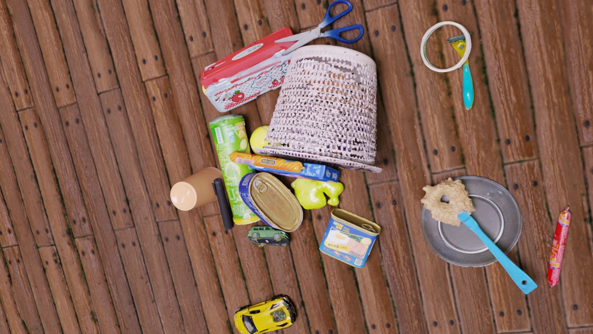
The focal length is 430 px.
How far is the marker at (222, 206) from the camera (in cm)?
89.9
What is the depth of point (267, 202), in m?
0.82
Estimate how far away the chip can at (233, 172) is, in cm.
87.1
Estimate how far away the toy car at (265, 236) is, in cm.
90.0
